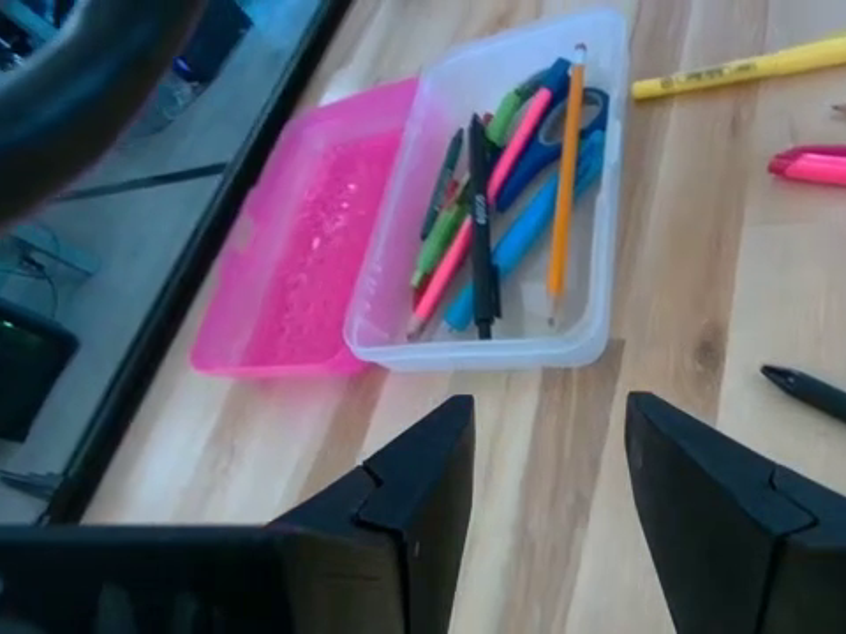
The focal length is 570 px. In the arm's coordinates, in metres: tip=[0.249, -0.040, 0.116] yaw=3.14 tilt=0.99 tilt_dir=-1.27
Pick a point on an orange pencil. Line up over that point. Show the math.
Orange pencil: pixel (566, 168)
Where the gripper would land: (676, 550)
Offset right in the picture: about -0.020 m
Offset up in the picture: about 0.185 m
Picture right, in the arm's axes = (cos(yaw), sin(yaw)) = (cos(3.14), sin(3.14)) = (-1.000, 0.002)
Picture up, in the arm's axes = (-sin(yaw), cos(yaw)) = (-0.002, -1.000)
Move = offset right * picture right + offset up * picture up = -0.020 * (-1.000, 0.002) + 0.185 * (-0.002, -1.000) = (0.020, -0.185) m
New position = tip + move = (0.249, -0.040) + (0.020, -0.185) = (0.269, -0.225) m
Length of the move = sqrt(0.020^2 + (-0.185)^2) = 0.186 m
Lined up already (within 0.02 m)? 0.186 >= 0.02, so no
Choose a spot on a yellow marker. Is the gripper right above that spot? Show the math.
Yellow marker: pixel (785, 57)
Where the gripper would land: (676, 550)
Offset right in the picture: about 0.094 m
Offset up in the picture: about 0.218 m
Picture right, in the arm's axes = (cos(yaw), sin(yaw)) = (cos(3.14), sin(3.14)) = (-1.000, 0.002)
Picture up, in the arm's axes = (-sin(yaw), cos(yaw)) = (-0.002, -1.000)
Move = offset right * picture right + offset up * picture up = 0.094 * (-1.000, 0.002) + 0.218 * (-0.002, -1.000) = (-0.094, -0.218) m
New position = tip + move = (0.249, -0.040) + (-0.094, -0.218) = (0.155, -0.258) m
Length of the move = sqrt((-0.094)^2 + (-0.218)^2) = 0.237 m
Lined up (within 0.02 m)? 0.237 >= 0.02, so no
